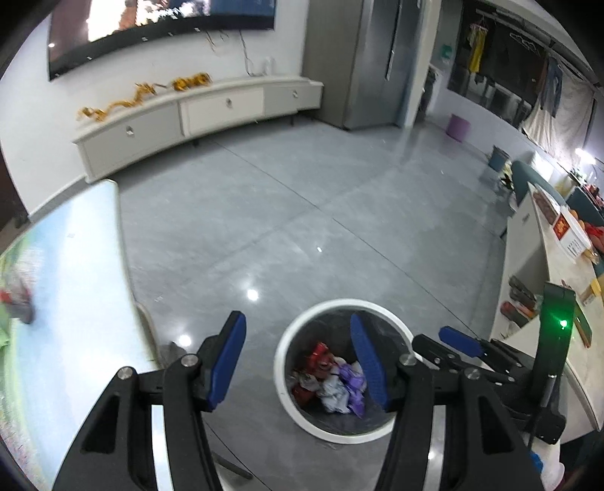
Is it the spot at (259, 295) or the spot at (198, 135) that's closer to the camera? spot at (259, 295)
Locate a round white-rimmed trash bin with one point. (298, 340)
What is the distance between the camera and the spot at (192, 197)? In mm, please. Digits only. 965
